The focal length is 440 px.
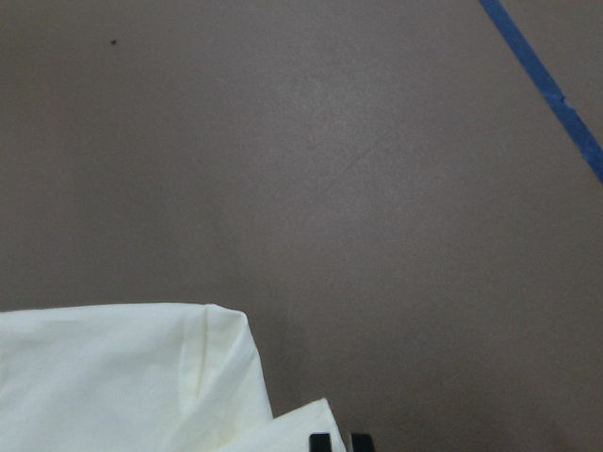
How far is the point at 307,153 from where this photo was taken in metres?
0.232

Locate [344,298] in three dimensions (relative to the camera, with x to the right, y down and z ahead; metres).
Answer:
(0.020, 0.035, 0.206)

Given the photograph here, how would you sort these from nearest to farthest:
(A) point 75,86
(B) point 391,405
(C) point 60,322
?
(B) point 391,405, (C) point 60,322, (A) point 75,86

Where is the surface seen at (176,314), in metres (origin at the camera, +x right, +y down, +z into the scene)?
(-0.059, 0.042, 0.205)

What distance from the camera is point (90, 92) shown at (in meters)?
0.260

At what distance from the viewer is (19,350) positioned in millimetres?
209

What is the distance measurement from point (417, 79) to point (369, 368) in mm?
155

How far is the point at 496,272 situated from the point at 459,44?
0.131 metres

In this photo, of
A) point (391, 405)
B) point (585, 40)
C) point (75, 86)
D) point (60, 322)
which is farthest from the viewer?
point (75, 86)

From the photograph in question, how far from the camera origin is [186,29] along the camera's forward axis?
26.8cm

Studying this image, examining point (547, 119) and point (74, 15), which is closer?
point (547, 119)

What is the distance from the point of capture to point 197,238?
0.732ft

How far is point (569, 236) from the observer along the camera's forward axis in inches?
8.05

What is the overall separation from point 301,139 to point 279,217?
45mm

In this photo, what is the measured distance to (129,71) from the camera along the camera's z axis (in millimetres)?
262

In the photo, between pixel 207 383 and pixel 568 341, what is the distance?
0.161 meters

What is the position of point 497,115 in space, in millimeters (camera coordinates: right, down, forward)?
(103, -57, 229)

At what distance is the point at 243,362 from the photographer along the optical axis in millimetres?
197

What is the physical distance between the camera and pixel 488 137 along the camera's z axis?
0.225 meters

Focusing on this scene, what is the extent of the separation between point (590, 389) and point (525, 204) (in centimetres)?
8.5

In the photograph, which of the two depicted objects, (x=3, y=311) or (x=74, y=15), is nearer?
(x=3, y=311)

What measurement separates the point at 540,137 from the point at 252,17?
17.9 cm

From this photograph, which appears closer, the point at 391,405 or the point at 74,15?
the point at 391,405
